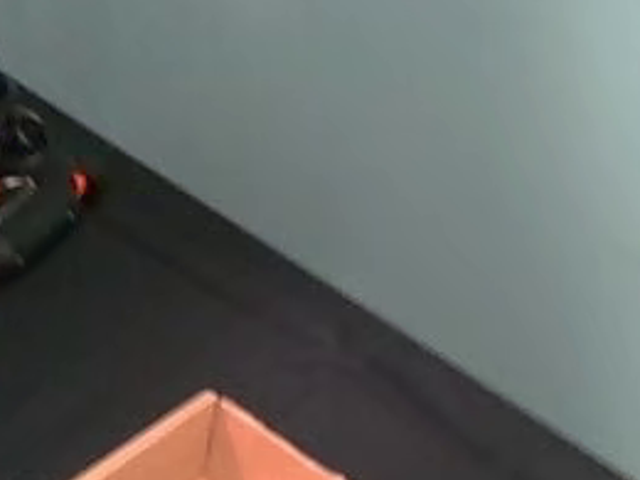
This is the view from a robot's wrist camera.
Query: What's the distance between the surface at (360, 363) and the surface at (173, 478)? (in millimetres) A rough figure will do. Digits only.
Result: 120
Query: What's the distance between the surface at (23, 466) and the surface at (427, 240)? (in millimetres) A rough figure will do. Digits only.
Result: 481
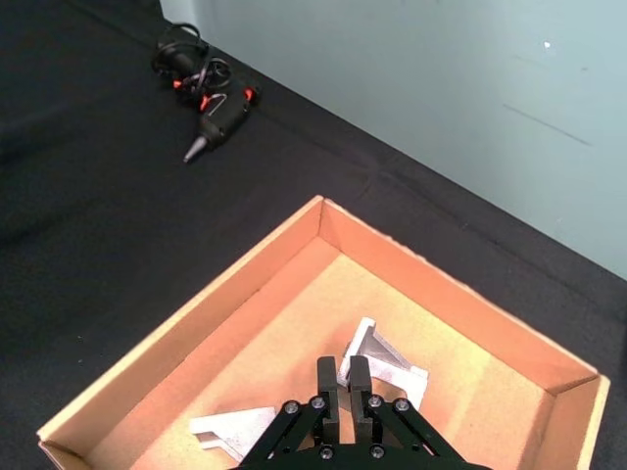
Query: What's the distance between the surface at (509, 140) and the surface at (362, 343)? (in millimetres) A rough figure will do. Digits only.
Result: 519
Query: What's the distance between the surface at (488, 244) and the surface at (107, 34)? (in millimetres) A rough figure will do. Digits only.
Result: 484
